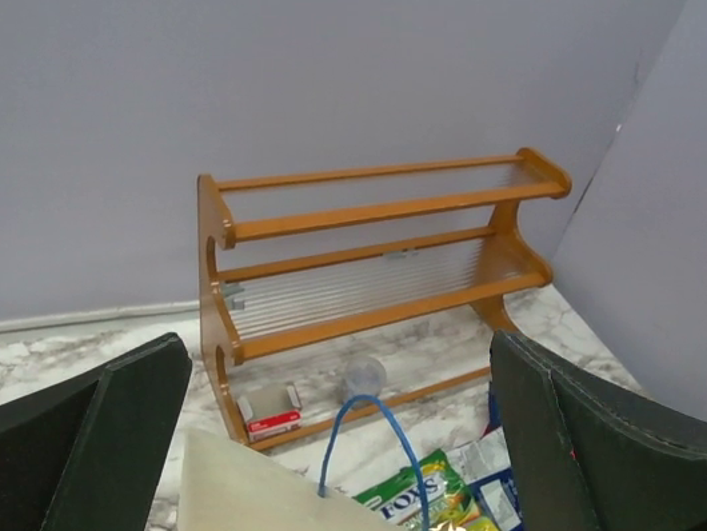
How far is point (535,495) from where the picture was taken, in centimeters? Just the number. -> 11.6
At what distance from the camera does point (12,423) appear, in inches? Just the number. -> 3.2
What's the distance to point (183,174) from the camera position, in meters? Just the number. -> 0.694
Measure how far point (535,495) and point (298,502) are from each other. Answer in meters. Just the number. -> 0.298
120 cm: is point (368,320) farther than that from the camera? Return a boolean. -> false
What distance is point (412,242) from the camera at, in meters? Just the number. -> 0.787
